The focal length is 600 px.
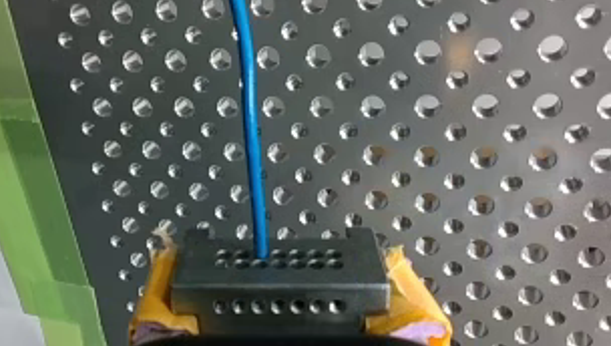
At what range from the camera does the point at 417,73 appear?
224mm

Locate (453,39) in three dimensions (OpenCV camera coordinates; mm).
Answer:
(51, -46, 216)

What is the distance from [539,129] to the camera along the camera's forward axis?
0.222 metres

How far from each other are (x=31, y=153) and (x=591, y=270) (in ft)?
0.823

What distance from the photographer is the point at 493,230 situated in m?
0.243

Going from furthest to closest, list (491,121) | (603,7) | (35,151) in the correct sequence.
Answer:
1. (35,151)
2. (491,121)
3. (603,7)

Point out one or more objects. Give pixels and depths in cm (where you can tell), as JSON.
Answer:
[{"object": "blue cable", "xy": [246, 79]}, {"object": "silver-grey tabletop", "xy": [523, 129], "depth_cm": 22.4}]

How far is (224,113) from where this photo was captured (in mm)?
251

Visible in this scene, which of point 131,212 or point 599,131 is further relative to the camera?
point 131,212

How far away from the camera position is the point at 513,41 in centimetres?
21.1

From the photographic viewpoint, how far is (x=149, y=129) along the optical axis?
0.864ft

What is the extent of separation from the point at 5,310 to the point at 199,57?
20.9 centimetres

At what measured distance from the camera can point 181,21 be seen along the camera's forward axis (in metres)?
0.238

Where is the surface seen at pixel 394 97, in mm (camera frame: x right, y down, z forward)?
(33, -28, 230)

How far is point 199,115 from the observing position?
0.254 metres

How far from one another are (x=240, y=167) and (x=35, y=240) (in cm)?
13.0

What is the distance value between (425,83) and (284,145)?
63mm

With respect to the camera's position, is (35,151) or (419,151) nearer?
(419,151)
